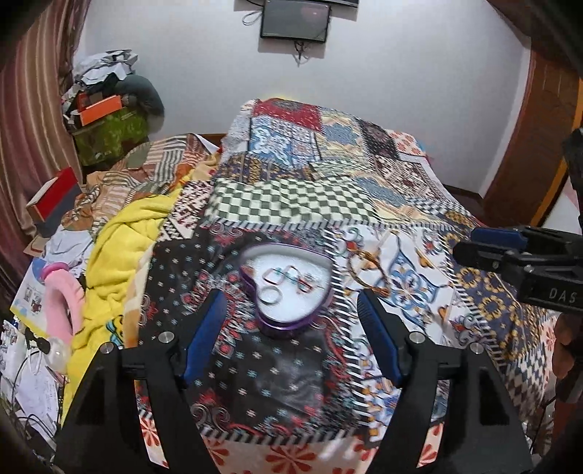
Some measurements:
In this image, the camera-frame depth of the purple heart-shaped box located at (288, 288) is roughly 22.0 cm.
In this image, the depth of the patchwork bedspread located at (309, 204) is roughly 33.6 cm.
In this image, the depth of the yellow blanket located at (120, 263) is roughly 29.1 cm.
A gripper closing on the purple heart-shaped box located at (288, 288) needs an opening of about 8.9 cm.
